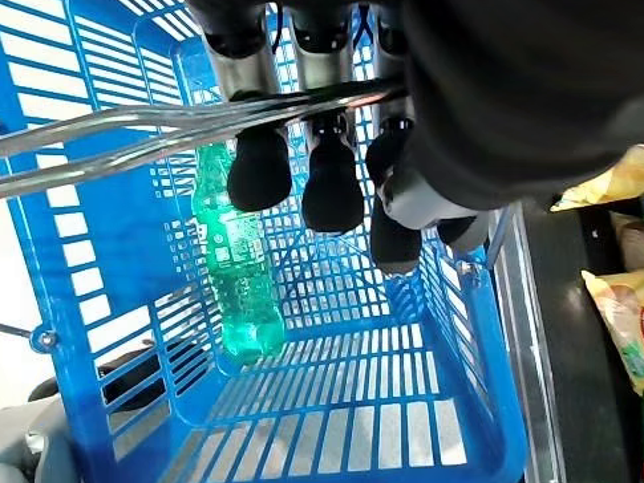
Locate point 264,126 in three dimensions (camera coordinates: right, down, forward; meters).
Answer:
(-0.017, -0.035, 0.126)

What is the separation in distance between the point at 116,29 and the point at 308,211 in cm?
31.6

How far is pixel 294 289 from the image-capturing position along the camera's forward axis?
47.3 centimetres

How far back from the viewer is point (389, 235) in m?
0.134

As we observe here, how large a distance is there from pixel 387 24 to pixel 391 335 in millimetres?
364

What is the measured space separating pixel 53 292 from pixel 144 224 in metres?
0.110

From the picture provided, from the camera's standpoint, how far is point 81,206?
0.969 ft

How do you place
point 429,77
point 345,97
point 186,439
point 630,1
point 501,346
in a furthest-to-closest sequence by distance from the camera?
point 186,439 > point 501,346 > point 345,97 > point 429,77 > point 630,1

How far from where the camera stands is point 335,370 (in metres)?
0.391

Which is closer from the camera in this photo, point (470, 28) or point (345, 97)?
point (470, 28)

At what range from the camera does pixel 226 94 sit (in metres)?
0.128

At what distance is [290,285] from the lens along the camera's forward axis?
473 mm

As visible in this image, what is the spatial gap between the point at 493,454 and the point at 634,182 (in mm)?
366

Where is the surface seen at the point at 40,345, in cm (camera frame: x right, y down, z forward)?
(-16.2, 6.0, 24.4)

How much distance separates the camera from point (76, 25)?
12.18 inches

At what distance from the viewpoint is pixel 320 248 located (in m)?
0.466

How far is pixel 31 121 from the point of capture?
0.836 ft

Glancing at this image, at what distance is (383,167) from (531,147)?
0.258ft

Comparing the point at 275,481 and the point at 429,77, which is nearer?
the point at 429,77

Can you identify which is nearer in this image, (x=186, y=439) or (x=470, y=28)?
(x=470, y=28)

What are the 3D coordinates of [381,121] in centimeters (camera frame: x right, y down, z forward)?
(2.1, -4.2, 14.4)

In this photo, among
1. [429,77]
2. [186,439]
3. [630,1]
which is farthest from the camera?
[186,439]

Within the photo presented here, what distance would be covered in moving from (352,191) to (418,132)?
0.177ft
